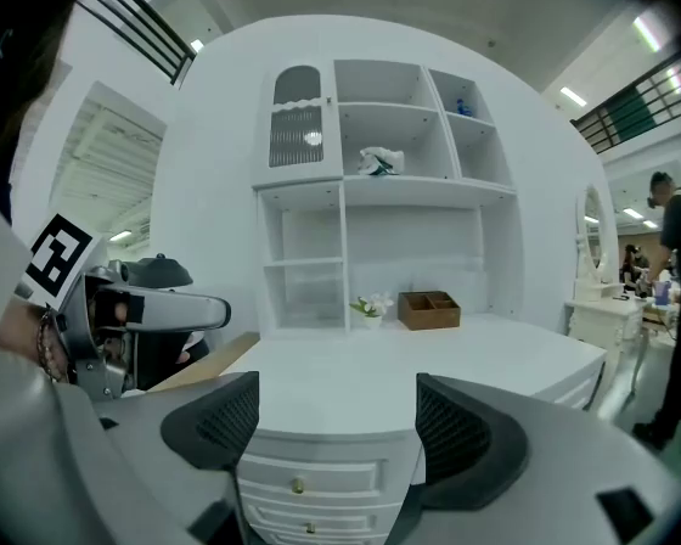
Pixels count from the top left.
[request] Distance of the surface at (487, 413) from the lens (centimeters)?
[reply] 3.8 centimeters
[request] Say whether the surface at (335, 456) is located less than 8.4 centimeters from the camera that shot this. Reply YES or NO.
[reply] NO
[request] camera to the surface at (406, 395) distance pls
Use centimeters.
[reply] 26.1 centimeters
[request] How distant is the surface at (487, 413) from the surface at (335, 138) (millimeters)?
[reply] 692 millimeters
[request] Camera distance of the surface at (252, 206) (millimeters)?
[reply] 547 millimeters
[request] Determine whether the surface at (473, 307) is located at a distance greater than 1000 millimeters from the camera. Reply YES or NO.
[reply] NO
